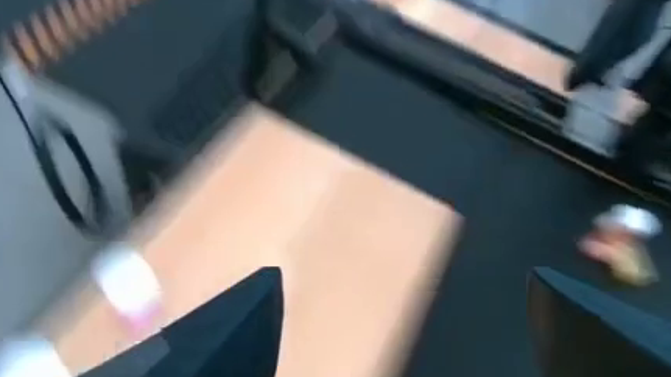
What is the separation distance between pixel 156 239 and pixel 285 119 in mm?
197

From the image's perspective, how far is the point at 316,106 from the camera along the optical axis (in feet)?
1.72

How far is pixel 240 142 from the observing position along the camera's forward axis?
16.71 inches

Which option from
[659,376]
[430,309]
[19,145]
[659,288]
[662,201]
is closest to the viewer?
[659,376]

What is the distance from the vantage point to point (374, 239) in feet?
1.29

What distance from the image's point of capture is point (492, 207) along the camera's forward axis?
491 mm

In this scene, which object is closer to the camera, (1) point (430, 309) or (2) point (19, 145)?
(1) point (430, 309)

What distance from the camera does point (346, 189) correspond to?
0.41m

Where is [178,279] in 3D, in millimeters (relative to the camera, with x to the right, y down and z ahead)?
(-106, 62, 344)

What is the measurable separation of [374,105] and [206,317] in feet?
1.58

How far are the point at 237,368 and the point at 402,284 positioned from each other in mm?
306

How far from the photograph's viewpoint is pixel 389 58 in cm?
59.0

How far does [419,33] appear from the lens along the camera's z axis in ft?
2.02

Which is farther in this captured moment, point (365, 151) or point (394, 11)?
point (394, 11)

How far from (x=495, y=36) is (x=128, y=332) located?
56.9cm

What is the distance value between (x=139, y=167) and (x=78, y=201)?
0.58m

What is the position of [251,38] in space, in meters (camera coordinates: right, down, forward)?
(-0.092, -0.165, 0.564)

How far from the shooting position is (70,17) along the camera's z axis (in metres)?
1.77

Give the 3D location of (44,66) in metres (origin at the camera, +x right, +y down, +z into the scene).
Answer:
(-0.918, -0.385, 1.630)

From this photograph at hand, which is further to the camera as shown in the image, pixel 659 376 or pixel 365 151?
pixel 365 151

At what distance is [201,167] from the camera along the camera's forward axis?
1.325 feet

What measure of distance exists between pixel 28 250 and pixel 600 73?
4.487ft

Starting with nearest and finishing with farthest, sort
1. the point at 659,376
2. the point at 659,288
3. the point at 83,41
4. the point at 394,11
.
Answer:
the point at 659,376 → the point at 659,288 → the point at 394,11 → the point at 83,41
